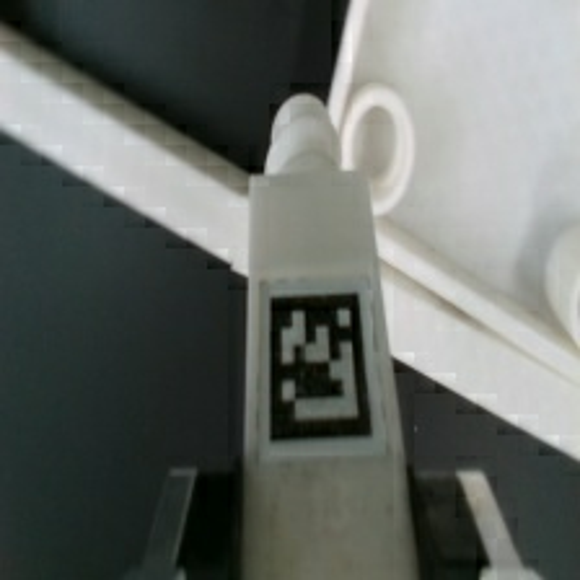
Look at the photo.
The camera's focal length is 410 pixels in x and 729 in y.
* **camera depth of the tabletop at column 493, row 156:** 20.9 cm
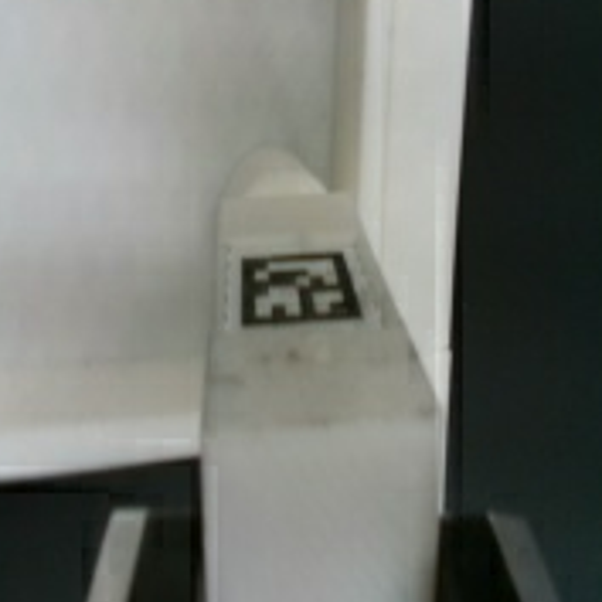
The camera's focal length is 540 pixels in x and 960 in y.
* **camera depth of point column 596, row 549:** 21.0 cm
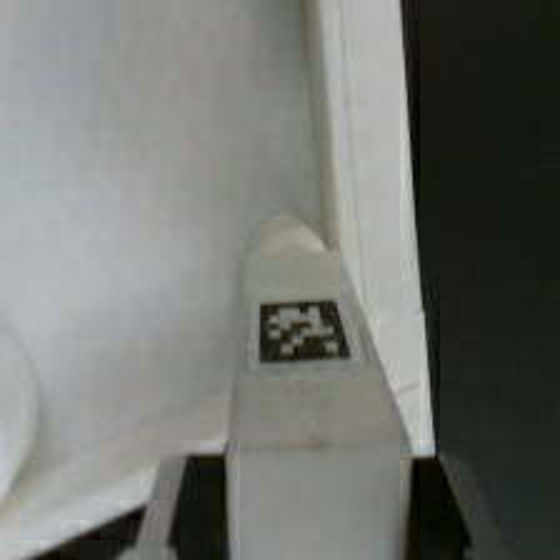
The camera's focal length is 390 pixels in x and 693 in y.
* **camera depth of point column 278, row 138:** 15.7 cm
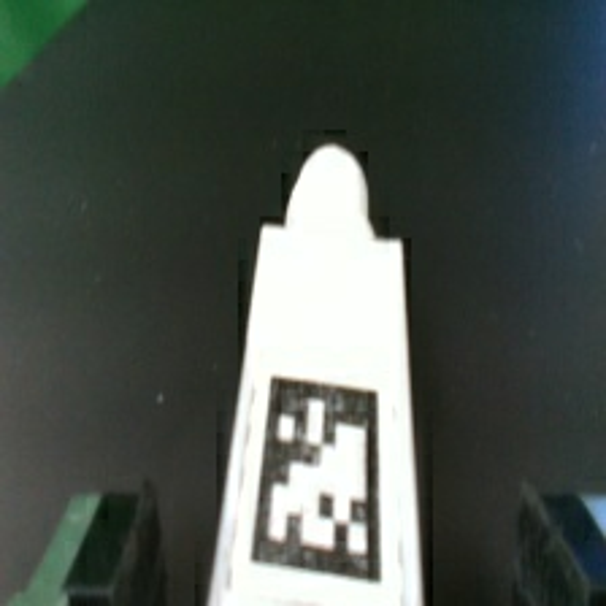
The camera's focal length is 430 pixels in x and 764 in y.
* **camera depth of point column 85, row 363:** 11.5 cm
